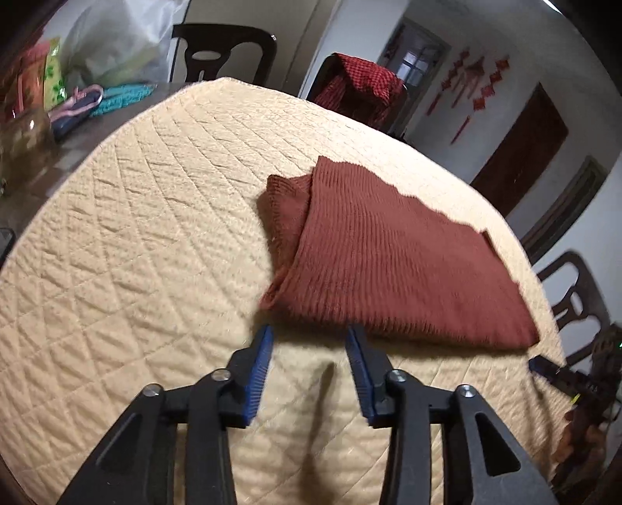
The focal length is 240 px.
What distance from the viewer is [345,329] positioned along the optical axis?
0.137 metres

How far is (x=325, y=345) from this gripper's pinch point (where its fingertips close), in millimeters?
17

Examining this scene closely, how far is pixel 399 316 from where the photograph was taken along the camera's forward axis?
15.2cm

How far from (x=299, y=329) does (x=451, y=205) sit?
1.276ft

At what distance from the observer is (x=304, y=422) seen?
0.345ft

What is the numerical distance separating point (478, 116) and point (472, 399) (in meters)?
2.888

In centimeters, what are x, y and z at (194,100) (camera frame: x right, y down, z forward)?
(-19.3, -28.8, 30.3)

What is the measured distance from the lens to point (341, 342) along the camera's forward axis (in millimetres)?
142

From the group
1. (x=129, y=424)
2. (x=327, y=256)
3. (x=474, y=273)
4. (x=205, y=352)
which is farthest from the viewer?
(x=474, y=273)

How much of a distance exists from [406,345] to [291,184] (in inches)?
6.13

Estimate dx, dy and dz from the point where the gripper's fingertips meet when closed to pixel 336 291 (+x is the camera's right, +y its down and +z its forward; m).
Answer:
(0.018, -0.020, 0.015)

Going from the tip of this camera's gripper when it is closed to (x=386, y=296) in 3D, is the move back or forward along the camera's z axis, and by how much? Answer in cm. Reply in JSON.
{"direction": "forward", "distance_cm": 3.0}

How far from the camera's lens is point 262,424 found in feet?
0.322

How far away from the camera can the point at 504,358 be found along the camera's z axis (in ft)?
0.614

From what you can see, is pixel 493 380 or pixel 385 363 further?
pixel 493 380

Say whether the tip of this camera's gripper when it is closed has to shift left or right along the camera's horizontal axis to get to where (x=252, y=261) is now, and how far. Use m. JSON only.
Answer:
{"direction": "left", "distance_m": 0.036}

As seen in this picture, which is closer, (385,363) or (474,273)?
(385,363)

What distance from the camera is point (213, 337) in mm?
117

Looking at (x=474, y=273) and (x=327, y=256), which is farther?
(x=474, y=273)

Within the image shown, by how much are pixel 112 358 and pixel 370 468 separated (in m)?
0.152

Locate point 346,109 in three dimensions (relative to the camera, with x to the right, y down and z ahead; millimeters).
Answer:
(164, -664, 839)

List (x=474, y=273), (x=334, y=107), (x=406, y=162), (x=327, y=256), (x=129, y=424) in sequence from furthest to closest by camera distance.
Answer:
1. (x=334, y=107)
2. (x=406, y=162)
3. (x=474, y=273)
4. (x=327, y=256)
5. (x=129, y=424)

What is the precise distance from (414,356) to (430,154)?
10.201ft

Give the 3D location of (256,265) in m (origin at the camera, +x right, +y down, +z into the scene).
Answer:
(-0.034, -0.002, 0.156)

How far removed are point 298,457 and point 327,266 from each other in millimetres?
115

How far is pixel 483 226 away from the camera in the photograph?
1.306 ft

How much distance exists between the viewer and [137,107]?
26.8 cm
